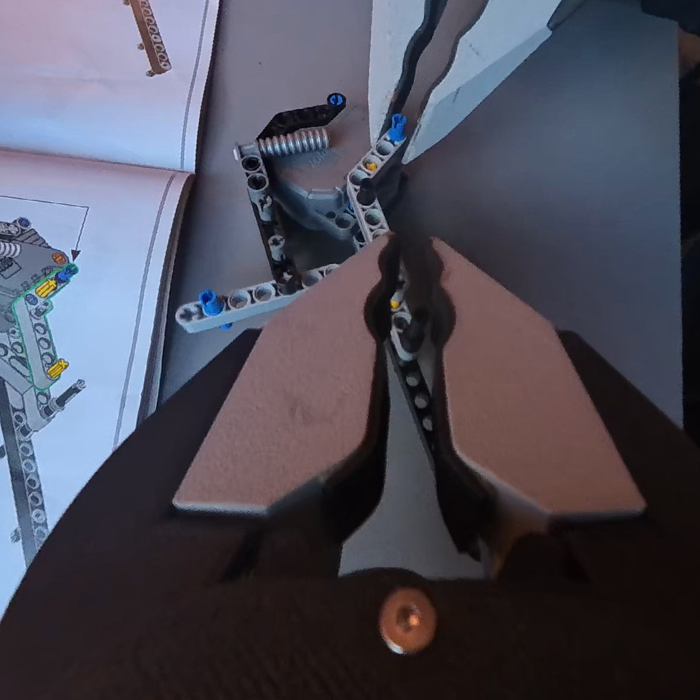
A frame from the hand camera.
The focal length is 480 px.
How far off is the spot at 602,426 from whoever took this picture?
From the lens, the spot at 602,426 is about 7.3 centimetres away.

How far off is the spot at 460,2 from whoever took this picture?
From the lens, the spot at 460,2 is about 22.5 centimetres away.

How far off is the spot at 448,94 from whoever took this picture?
From the lens, the spot at 448,94 is about 14.5 centimetres away.

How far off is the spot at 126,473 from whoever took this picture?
From the lens, the spot at 126,473 is about 7.7 centimetres away.

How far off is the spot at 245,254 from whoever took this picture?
From the lens, the spot at 245,254 is about 19.5 centimetres away.

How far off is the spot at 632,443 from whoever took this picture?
From the lens, the spot at 632,443 is about 7.0 centimetres away.

